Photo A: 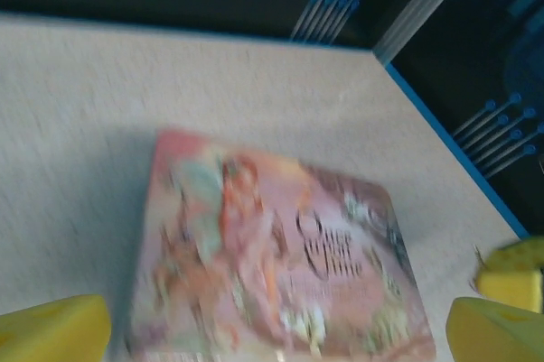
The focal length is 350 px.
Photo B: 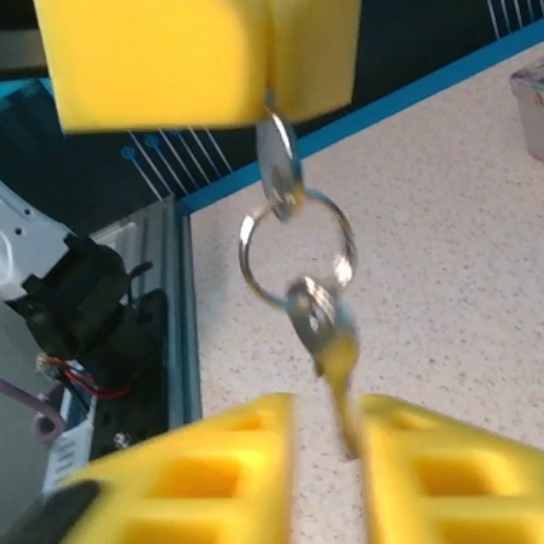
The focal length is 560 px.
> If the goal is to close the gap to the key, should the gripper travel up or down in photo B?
Up.
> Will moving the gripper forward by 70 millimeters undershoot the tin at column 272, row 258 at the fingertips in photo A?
Yes.
